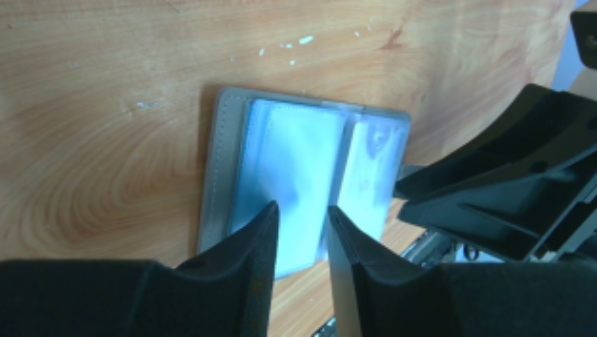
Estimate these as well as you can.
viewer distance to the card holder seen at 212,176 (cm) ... 13.0
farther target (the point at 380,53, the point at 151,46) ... point at 380,53
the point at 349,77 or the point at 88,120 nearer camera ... point at 88,120
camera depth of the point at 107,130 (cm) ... 10.2
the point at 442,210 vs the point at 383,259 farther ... point at 442,210
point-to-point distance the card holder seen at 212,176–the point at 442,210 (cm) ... 14.4
